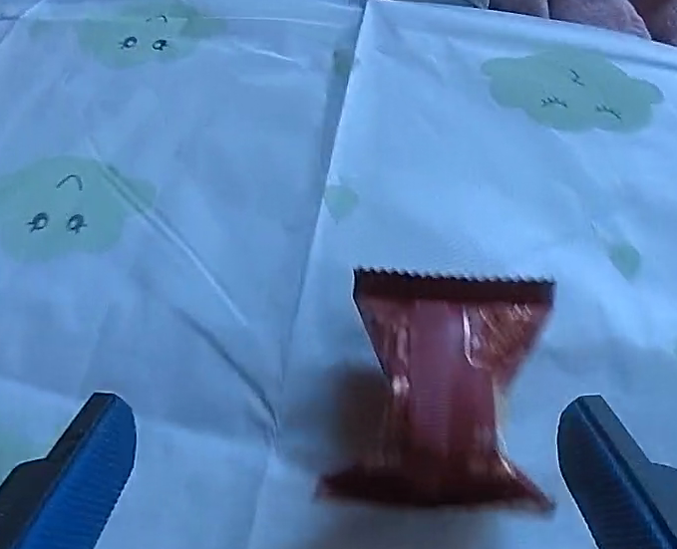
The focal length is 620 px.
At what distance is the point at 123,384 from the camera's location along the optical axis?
0.165 metres

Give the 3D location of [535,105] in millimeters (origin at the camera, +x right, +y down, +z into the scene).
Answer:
(73, -62, 213)

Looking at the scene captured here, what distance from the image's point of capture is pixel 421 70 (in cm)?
22.2

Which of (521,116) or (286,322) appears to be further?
(521,116)

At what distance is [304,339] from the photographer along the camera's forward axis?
0.557 ft

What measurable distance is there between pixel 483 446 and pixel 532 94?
14.4cm

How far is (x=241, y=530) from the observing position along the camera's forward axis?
14.3 centimetres

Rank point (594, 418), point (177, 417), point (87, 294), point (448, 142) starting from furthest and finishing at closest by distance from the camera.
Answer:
point (448, 142) → point (87, 294) → point (177, 417) → point (594, 418)

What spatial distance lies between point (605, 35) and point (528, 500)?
0.652 ft

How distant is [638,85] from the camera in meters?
0.219

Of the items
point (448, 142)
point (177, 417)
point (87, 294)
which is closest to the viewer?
point (177, 417)

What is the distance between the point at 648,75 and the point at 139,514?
0.799ft

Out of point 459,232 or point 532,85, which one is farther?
point 532,85

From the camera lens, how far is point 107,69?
0.233 meters

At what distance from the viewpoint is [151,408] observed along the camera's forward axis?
16.1cm

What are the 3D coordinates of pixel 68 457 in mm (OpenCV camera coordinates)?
(-45, 31, 93)

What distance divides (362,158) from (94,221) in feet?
0.303

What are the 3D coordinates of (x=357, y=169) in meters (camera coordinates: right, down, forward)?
(0.006, -0.034, 0.199)

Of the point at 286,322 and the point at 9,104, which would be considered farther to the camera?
the point at 9,104

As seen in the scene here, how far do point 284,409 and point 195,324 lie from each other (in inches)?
1.44

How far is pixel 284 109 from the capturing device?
215 mm

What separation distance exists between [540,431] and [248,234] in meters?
0.104

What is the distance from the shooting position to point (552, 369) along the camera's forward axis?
16.2 centimetres
